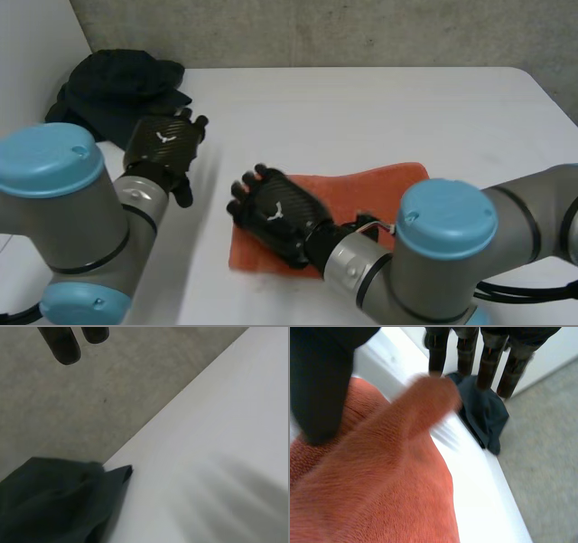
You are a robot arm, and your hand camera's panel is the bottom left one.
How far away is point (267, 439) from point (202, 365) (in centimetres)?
41.7

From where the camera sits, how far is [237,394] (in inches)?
17.25

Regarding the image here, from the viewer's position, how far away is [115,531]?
1.298 feet

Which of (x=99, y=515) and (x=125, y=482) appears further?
(x=125, y=482)

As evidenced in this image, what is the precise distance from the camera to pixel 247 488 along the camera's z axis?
0.27 m

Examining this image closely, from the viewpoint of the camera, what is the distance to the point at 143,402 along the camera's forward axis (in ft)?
2.22

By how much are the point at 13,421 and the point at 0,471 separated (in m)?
0.11

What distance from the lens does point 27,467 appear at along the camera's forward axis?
19.11 inches

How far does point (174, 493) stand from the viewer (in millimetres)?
359

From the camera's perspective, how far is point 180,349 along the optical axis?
2.186 ft

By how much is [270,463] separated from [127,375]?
44.4 cm

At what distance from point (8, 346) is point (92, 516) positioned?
0.38 metres

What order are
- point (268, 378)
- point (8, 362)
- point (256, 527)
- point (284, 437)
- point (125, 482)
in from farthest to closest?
point (8, 362) > point (125, 482) > point (268, 378) > point (284, 437) > point (256, 527)

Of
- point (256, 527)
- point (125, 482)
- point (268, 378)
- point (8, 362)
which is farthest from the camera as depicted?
point (8, 362)

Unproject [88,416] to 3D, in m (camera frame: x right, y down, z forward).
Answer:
(-0.117, -0.040, 0.663)

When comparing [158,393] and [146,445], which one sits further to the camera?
[158,393]

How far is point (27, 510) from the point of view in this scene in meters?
0.41

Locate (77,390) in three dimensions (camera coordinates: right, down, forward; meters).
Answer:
(-0.136, -0.093, 0.647)

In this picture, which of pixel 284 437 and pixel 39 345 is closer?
pixel 284 437

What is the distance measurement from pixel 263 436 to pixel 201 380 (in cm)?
33.8

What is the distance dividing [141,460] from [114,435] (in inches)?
6.85

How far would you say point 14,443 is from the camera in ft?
2.13

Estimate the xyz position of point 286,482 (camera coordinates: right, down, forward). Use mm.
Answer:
(120, 41, 241)
